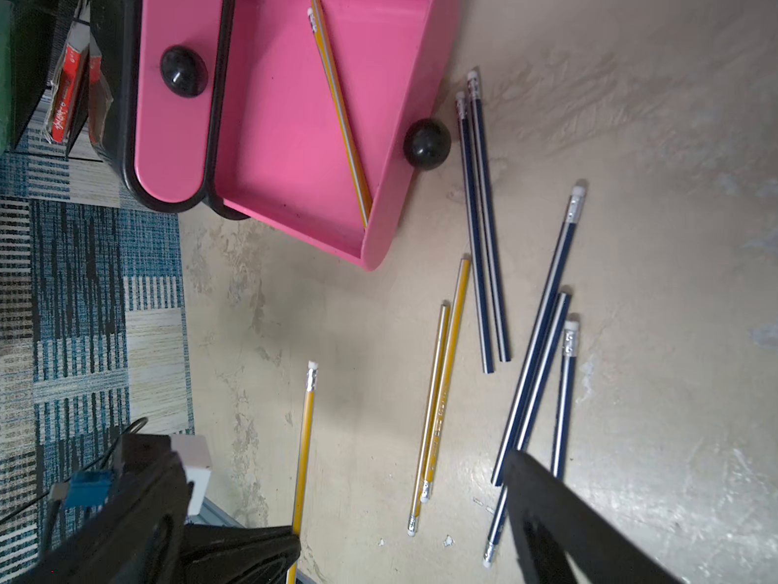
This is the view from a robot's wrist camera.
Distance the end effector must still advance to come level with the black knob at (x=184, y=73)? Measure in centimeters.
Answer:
20.8
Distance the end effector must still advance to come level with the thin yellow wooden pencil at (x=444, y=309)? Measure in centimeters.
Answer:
16.4
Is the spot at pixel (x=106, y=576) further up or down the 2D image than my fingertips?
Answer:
down
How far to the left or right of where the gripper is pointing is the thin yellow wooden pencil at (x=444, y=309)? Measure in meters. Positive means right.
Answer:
0.076
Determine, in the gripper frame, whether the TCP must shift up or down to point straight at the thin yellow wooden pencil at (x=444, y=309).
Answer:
down
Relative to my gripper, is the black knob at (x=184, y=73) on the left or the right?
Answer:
left
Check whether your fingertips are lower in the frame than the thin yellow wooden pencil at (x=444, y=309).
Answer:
yes
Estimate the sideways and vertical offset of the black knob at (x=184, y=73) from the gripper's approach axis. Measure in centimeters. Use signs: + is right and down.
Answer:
[-11.5, -10.8]
